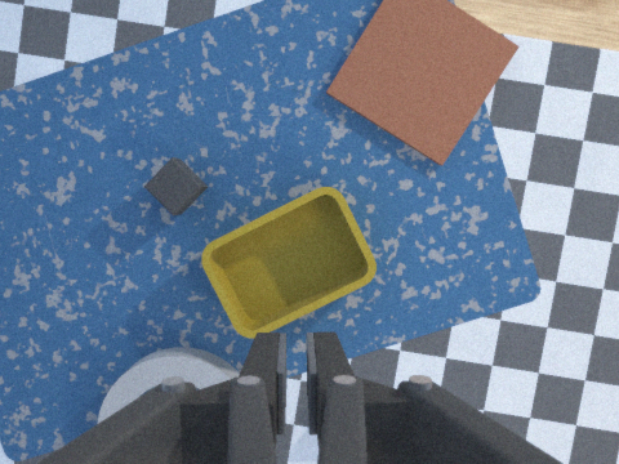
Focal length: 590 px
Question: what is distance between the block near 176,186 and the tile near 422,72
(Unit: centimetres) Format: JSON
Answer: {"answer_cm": 19.1}

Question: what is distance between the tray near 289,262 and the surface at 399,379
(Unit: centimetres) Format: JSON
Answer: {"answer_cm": 12.1}

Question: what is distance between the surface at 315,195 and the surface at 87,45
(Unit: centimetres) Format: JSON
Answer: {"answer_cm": 20.2}

